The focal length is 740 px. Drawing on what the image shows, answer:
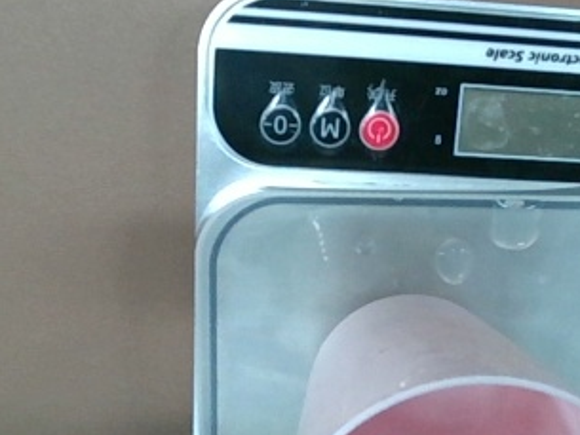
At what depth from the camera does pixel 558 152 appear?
21.5cm

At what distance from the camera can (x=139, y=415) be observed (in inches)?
10.02

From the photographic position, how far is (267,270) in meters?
0.215

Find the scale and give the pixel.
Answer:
(445, 118)

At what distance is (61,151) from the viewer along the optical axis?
231 millimetres

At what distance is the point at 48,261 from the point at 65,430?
0.200 ft

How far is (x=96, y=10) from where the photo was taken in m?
0.221

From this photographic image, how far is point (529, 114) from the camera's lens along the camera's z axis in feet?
0.694

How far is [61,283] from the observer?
241mm

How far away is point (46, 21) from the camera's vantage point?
0.221 meters

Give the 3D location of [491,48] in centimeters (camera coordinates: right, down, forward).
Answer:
(5.7, -4.8, 20.7)

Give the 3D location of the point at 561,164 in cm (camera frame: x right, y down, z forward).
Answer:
(8.1, -1.6, 21.6)

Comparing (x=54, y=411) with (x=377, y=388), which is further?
(x=54, y=411)

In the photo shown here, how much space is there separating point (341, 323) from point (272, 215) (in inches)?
1.48

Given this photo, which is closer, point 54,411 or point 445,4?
point 445,4

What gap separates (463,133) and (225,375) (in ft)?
0.330

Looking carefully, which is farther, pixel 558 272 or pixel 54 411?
pixel 54 411

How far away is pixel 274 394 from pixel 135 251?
6.4cm
